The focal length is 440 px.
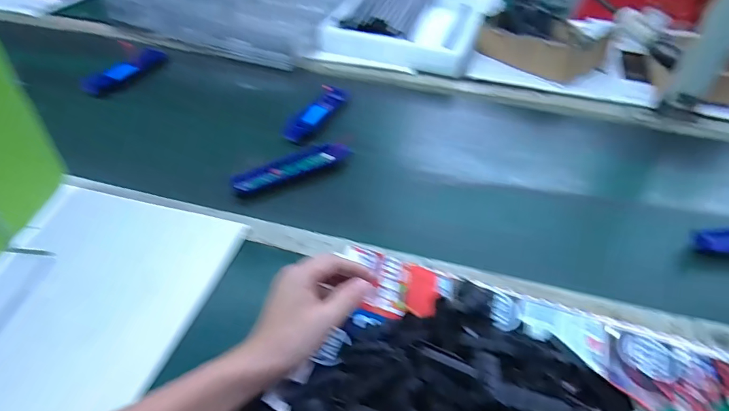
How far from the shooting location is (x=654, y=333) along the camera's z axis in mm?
429

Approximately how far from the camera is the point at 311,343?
1.198 feet

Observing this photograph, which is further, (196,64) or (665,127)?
(196,64)

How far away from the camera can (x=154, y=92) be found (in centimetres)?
81.9

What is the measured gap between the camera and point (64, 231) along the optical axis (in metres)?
0.528

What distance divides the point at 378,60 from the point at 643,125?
1.573 feet

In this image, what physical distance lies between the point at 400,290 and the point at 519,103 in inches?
19.31

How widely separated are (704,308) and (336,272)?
58.7 cm

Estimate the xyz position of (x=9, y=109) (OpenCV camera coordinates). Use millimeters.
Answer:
(-358, -97, 443)

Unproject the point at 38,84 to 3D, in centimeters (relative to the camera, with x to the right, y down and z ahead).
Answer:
(-49.1, -18.3, 66.1)

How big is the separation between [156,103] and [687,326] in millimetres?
848

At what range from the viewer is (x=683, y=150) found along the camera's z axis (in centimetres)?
73.4

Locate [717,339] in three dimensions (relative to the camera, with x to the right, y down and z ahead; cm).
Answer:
(35.3, 13.4, 44.0)

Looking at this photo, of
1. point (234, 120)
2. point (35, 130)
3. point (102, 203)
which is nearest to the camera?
point (35, 130)

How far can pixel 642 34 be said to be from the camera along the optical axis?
0.816 m

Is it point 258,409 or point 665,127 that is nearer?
point 258,409

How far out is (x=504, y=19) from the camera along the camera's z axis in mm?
869

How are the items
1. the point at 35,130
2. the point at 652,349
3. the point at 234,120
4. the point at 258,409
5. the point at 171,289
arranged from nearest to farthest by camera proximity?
1. the point at 258,409
2. the point at 652,349
3. the point at 35,130
4. the point at 171,289
5. the point at 234,120

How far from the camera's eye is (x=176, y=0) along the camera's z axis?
991 mm

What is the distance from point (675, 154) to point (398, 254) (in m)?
0.553

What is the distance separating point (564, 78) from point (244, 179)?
0.614 meters

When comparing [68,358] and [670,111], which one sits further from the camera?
[670,111]

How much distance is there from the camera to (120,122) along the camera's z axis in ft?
2.250
